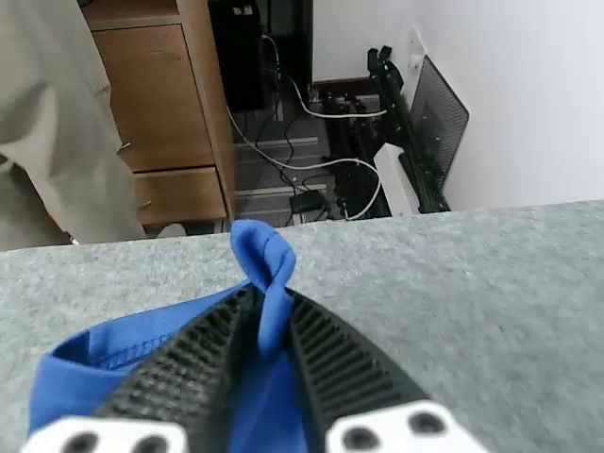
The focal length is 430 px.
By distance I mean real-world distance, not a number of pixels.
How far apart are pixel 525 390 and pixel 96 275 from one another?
310 mm

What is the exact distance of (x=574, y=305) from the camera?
11.49 inches

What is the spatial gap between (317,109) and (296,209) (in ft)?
1.735

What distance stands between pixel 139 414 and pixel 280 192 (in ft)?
4.600

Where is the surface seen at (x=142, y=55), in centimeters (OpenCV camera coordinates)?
(-34.0, -36.5, 94.8)

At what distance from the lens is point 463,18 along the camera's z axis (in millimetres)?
906

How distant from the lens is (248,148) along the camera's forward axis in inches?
64.23

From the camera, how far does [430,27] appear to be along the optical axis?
1.096m

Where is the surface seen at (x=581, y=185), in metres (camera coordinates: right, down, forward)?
(0.393, -0.049, 0.593)

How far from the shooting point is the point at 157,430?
2.91 inches

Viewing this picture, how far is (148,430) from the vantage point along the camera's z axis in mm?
74

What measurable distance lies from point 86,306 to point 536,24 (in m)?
0.727

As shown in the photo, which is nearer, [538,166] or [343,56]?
[538,166]

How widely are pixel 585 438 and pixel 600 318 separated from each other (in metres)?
0.082

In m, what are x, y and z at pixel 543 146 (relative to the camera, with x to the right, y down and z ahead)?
(0.385, -0.116, 0.674)

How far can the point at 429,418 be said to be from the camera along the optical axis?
0.256ft

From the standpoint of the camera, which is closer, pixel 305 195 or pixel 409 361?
pixel 409 361

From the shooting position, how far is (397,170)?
1.218 metres

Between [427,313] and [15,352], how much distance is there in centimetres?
29.1

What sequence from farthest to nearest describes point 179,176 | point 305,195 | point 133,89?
1. point 305,195
2. point 179,176
3. point 133,89

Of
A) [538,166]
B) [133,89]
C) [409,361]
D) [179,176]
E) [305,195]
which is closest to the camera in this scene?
[409,361]

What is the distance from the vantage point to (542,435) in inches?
9.67
